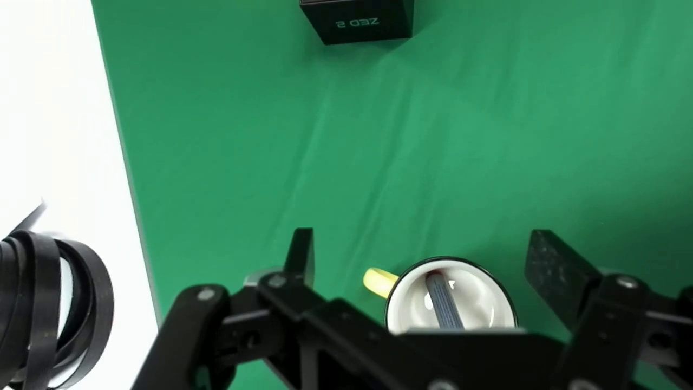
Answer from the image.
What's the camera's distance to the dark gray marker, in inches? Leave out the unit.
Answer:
12.3
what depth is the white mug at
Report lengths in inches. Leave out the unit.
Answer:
12.5
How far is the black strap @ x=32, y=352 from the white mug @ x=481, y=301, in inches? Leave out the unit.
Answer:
19.1
